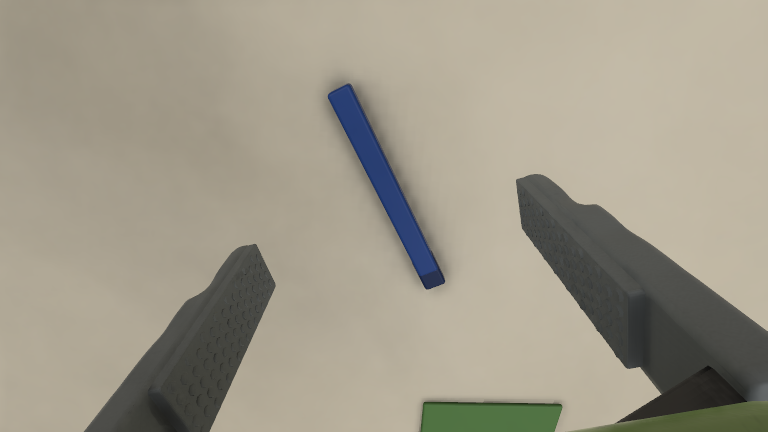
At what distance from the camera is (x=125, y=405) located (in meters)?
0.081

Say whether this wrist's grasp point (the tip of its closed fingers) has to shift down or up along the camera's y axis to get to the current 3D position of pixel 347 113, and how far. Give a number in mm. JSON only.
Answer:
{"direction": "up", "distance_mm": 60}

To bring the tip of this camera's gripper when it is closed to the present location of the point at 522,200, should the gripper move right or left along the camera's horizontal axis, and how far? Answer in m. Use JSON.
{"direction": "right", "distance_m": 0.048}

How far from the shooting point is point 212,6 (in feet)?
0.564

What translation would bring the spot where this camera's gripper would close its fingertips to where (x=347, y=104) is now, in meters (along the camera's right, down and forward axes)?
(-0.020, -0.064, 0.035)

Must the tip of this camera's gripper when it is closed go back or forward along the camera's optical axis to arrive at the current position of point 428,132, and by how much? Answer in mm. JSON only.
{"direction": "forward", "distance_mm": 51}

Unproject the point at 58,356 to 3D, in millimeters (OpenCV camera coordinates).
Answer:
(-240, 104, 268)

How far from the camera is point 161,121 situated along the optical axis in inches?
7.67

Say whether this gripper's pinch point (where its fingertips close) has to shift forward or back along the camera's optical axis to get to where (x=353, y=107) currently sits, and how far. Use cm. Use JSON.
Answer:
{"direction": "forward", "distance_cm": 3.6}

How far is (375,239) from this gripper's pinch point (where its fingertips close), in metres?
0.080

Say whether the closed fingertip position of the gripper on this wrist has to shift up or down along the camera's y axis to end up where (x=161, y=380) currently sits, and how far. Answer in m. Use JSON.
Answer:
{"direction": "down", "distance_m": 0.031}

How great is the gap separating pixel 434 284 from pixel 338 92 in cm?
12.7

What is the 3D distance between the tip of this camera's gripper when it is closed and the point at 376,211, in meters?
0.072

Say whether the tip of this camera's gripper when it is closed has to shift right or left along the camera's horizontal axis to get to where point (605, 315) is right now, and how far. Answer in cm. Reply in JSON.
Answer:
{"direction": "right", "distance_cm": 5.0}

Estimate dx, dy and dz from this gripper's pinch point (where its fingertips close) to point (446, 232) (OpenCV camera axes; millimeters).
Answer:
(37, 2, 77)

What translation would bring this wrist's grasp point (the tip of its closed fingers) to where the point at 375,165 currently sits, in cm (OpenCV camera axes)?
(-0.6, -3.5, 4.9)

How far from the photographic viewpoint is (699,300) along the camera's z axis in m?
0.066

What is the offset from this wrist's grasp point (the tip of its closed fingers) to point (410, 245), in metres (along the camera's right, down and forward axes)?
(0.014, 0.009, 0.069)
